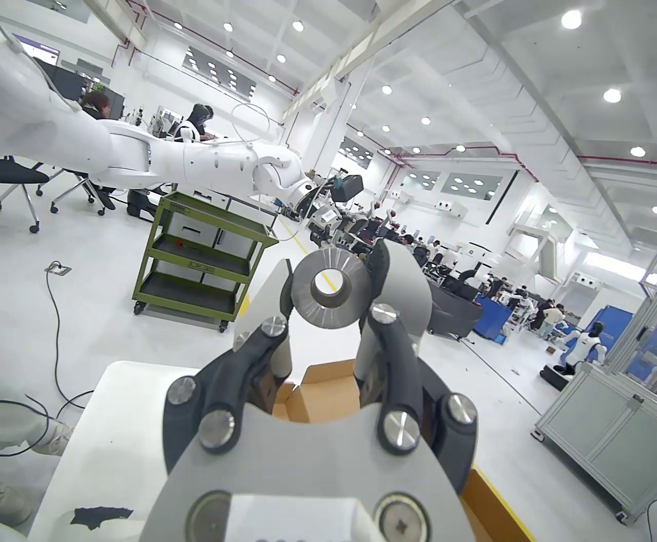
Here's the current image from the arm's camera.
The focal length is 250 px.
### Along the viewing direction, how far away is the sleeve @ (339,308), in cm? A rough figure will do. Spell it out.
Eleven centimetres

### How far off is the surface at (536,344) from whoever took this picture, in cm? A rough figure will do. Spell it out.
Four hundred eighty centimetres

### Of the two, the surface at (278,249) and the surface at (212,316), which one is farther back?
The surface at (278,249)

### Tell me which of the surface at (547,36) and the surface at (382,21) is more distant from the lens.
The surface at (382,21)

